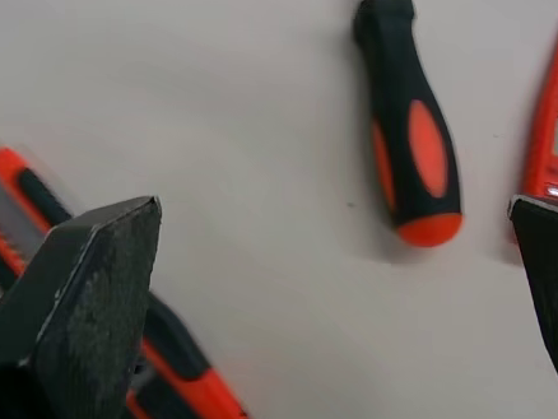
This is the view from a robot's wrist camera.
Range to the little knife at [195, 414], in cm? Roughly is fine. 14
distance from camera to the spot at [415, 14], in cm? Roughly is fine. 19
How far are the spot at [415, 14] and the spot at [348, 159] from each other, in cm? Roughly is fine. 7
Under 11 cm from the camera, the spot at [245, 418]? No
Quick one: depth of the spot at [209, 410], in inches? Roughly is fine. 6
